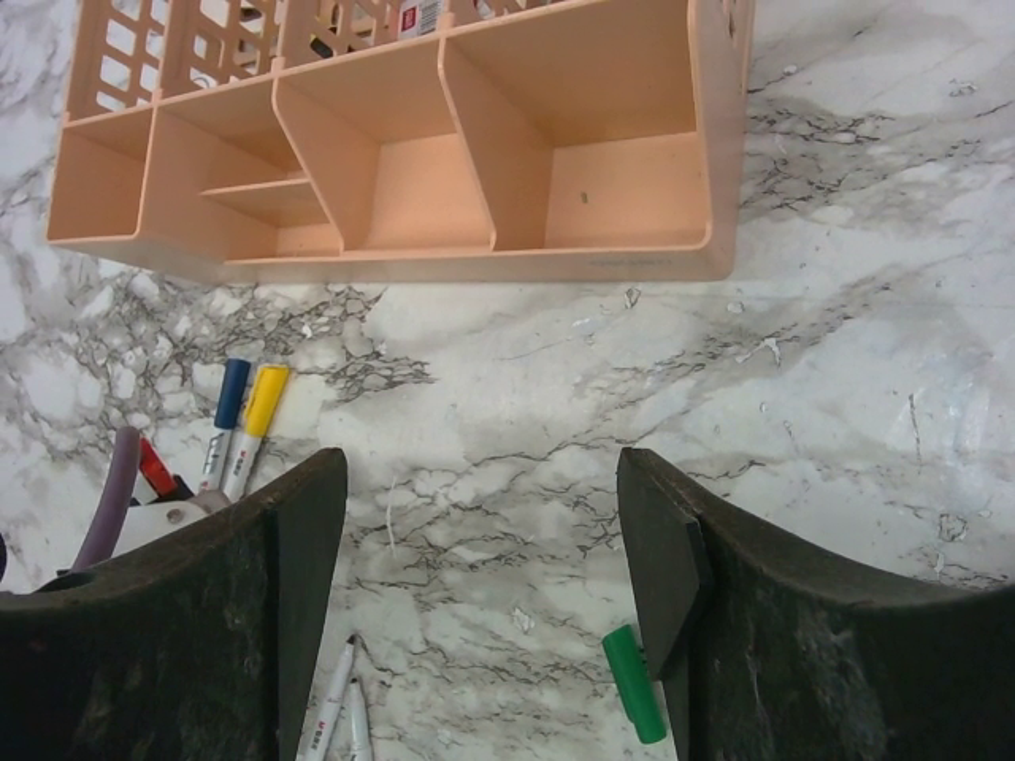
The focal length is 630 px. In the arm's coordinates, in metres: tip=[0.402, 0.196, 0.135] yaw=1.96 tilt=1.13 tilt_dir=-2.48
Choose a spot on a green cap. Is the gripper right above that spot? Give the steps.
Green cap: pixel (622, 649)
Where the gripper would land: (633, 472)
Gap right in the image ≈ -0.004 m
Gap up in the image ≈ -0.066 m
Image right, in the arm's axes = (cos(yaw), sin(yaw)) = (cos(1.96), sin(1.96)) = (-0.379, 0.925)
Image up, in the arm's axes = (-sin(yaw), cos(yaw)) = (-0.925, -0.379)
Move = gap right × image right + gap up × image up = -0.004 × (-0.379, 0.925) + (-0.066) × (-0.925, -0.379) = (0.063, 0.021) m
Goal = tip + move = (0.402, 0.196) + (0.063, 0.021) = (0.465, 0.217) m
Length of the move = √(0.063² + 0.021²) = 0.066 m
Lined up (within 0.02 m)? 0.066 ≥ 0.02, so no
